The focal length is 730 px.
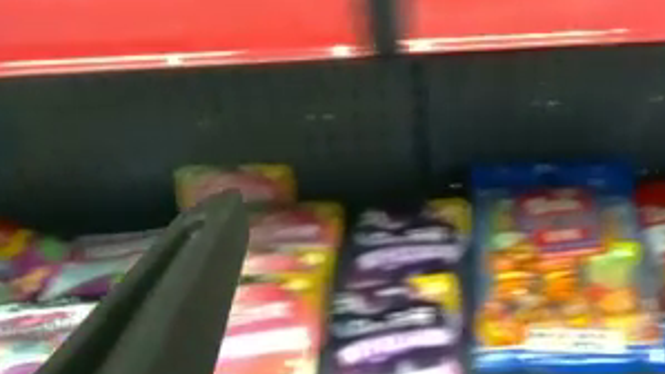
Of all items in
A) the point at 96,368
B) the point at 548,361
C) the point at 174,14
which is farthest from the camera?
the point at 548,361

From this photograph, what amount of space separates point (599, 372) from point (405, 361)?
16.2cm

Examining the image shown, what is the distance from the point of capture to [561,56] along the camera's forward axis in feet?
2.16

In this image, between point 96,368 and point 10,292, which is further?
point 10,292

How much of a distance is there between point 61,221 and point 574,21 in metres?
0.67

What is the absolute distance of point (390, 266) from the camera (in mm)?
690

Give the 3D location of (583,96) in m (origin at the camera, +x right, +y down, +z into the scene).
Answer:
(0.238, -0.086, 0.683)

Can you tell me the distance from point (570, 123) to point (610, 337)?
0.748 feet

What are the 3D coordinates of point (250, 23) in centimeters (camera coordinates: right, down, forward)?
(-3.0, -6.2, 30.1)

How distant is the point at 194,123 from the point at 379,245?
208mm

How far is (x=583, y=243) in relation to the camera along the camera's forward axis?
0.65 meters

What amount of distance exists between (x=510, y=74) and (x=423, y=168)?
0.14 metres

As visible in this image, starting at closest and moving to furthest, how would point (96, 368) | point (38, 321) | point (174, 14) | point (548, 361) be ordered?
point (96, 368)
point (174, 14)
point (548, 361)
point (38, 321)

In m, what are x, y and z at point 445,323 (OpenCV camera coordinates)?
(0.098, 0.120, 0.632)

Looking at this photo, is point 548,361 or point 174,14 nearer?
point 174,14

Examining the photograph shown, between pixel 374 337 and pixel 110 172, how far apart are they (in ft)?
1.07

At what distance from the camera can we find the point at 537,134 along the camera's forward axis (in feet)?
2.35

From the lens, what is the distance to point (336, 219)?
2.446 ft

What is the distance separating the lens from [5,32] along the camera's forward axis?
1.031 ft

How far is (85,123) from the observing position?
0.75 meters

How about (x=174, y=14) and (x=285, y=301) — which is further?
(x=285, y=301)

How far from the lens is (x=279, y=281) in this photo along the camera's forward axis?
66.6cm

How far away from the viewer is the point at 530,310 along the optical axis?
60.6 cm
